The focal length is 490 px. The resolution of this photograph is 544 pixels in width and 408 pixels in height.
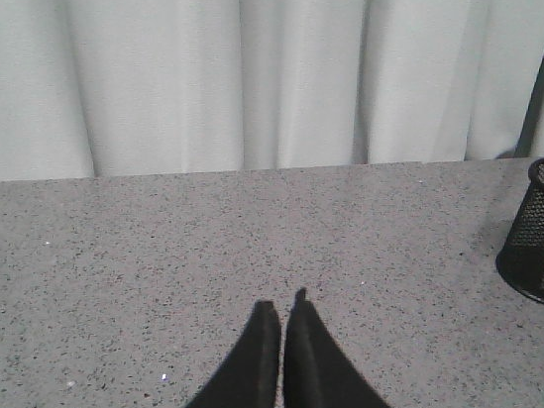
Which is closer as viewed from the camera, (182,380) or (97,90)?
(182,380)

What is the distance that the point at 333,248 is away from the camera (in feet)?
1.456

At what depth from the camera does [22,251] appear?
1.359 feet

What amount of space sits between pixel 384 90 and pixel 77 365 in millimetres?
404

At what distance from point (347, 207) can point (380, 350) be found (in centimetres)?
18.1

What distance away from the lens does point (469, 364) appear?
0.343 metres

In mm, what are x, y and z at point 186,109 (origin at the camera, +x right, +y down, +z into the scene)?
(-85, -95, 491)

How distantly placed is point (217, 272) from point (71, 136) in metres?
0.216

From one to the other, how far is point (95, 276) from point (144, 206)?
4.01 inches

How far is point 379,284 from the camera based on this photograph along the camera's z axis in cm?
40.7

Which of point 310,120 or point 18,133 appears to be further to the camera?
point 310,120

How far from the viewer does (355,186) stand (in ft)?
1.764

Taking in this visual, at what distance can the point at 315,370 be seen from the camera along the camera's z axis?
81 mm

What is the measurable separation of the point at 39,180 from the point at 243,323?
11.01 inches

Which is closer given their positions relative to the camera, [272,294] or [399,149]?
[272,294]

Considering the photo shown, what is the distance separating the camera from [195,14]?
0.437 metres

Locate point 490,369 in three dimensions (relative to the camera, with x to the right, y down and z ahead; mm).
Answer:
(152, 115, 340)

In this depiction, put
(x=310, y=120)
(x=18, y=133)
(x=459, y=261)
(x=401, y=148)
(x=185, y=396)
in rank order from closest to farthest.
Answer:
1. (x=185, y=396)
2. (x=459, y=261)
3. (x=18, y=133)
4. (x=310, y=120)
5. (x=401, y=148)

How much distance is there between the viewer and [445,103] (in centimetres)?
54.5

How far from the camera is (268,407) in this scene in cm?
7.2

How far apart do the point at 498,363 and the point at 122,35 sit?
0.425 m

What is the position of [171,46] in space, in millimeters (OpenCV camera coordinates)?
(-96, -152, 473)

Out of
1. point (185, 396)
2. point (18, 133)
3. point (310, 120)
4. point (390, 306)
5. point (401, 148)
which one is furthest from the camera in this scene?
point (401, 148)
